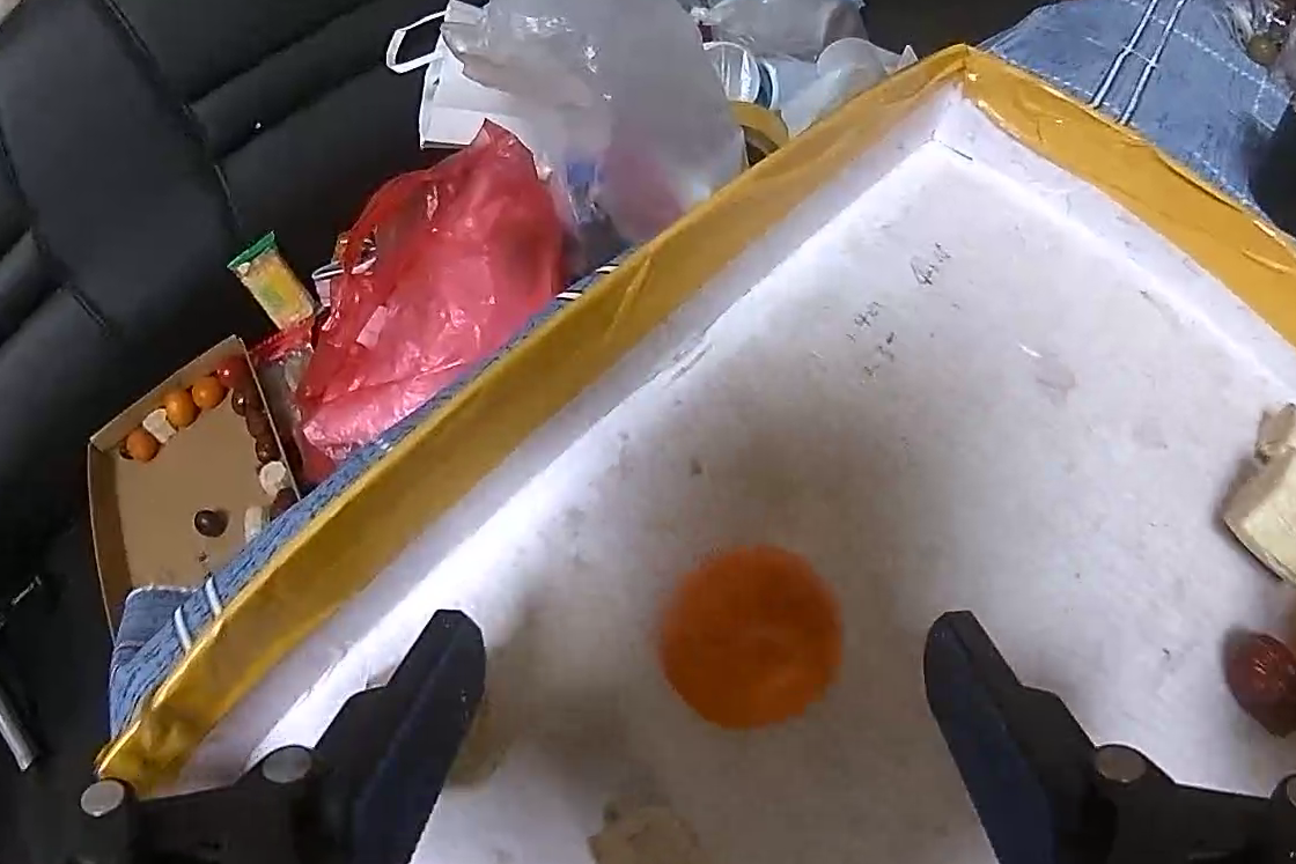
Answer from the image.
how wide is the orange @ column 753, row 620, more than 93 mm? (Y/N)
N.

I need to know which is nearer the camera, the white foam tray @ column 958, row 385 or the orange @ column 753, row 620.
orange

